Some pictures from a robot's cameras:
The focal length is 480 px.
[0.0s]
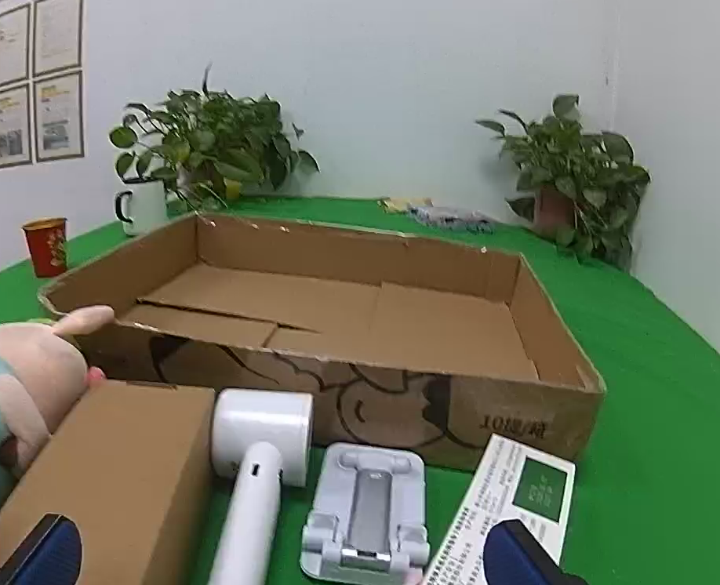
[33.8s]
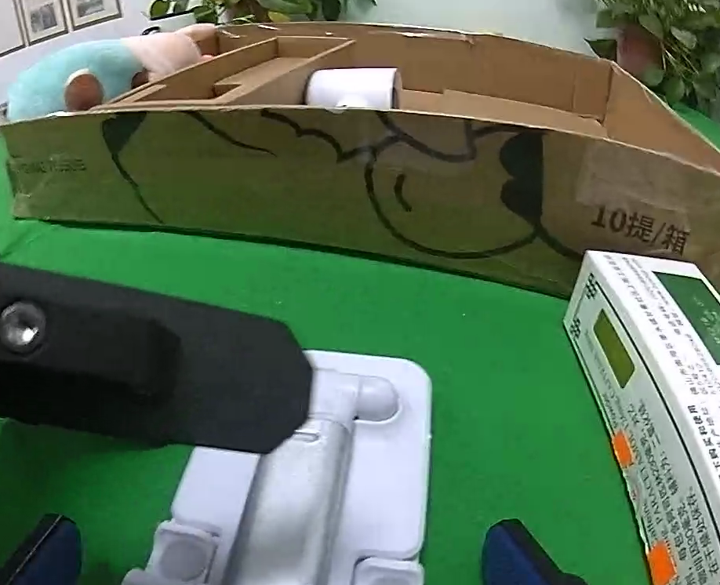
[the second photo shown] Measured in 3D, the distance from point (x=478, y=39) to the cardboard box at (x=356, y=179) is 350 mm.
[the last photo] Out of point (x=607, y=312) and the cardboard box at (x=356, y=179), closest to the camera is point (x=607, y=312).
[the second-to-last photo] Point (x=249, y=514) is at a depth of 206 mm.
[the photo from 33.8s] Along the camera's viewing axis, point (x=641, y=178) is 162 mm out.
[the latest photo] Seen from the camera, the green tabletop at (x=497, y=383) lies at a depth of 163 mm.
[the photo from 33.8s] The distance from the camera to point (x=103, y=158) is 219 mm.
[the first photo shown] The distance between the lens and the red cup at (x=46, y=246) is 595 mm.
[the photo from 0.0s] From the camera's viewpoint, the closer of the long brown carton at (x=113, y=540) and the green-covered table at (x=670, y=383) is the long brown carton.
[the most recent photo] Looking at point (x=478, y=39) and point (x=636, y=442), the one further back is point (x=478, y=39).
